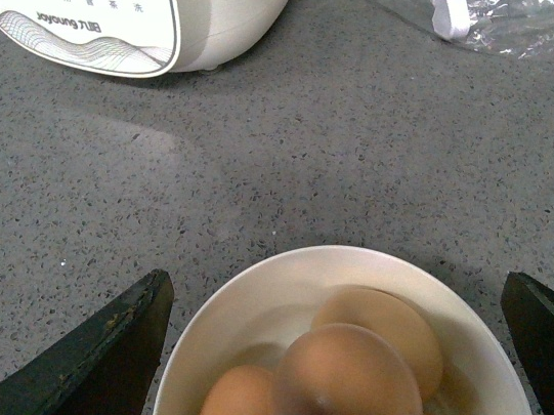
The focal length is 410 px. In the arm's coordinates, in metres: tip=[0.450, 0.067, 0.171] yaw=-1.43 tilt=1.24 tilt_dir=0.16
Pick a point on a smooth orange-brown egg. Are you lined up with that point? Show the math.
Smooth orange-brown egg: pixel (373, 309)
Where the gripper would land if it went straight down: (323, 391)
Error right in the image ≈ 0.018 m
Error up in the image ≈ 0.016 m
Image right, in the arm's axes = (cos(yaw), sin(yaw)) = (cos(-1.43), sin(-1.43)) = (0.140, -0.990)
Image up, in the arm's axes = (-sin(yaw), cos(yaw)) = (0.990, 0.140)
Move = error right · image right + error up · image up = 0.018 · (0.140, -0.990) + 0.016 · (0.990, 0.140) = (0.018, -0.016) m
Goal = tip + move = (0.450, 0.067) + (0.018, -0.016) = (0.468, 0.051) m
Length of the move = √(0.018² + (-0.016)²) = 0.024 m
Lined up (within 0.02 m)? 0.024 ≥ 0.02, so no
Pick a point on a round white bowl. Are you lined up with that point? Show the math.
Round white bowl: pixel (266, 306)
Where the gripper would land if it went straight down: (323, 391)
Error right in the image ≈ -0.022 m
Error up in the image ≈ 0.022 m
Image right, in the arm's axes = (cos(yaw), sin(yaw)) = (cos(-1.43), sin(-1.43)) = (0.140, -0.990)
Image up, in the arm's axes = (-sin(yaw), cos(yaw)) = (0.990, 0.140)
Move = error right · image right + error up · image up = -0.022 · (0.140, -0.990) + 0.022 · (0.990, 0.140) = (0.019, 0.025) m
Goal = tip + move = (0.450, 0.067) + (0.019, 0.025) = (0.469, 0.092) m
Length of the move = √(0.019² + 0.025²) = 0.031 m
Lined up (within 0.02 m)? 0.031 ≥ 0.02, so no
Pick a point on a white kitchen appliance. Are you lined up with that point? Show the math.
White kitchen appliance: pixel (116, 7)
Where the gripper would land if it went straight down: (323, 391)
Error right in the image ≈ -0.111 m
Error up in the image ≈ 0.174 m
Image right, in the arm's axes = (cos(yaw), sin(yaw)) = (cos(-1.43), sin(-1.43)) = (0.140, -0.990)
Image up, in the arm's axes = (-sin(yaw), cos(yaw)) = (0.990, 0.140)
Move = error right · image right + error up · image up = -0.111 · (0.140, -0.990) + 0.174 · (0.990, 0.140) = (0.157, 0.134) m
Goal = tip + move = (0.450, 0.067) + (0.157, 0.134) = (0.607, 0.201) m
Length of the move = √(0.157² + 0.134²) = 0.206 m
Lined up (within 0.02 m)? 0.206 ≥ 0.02, so no
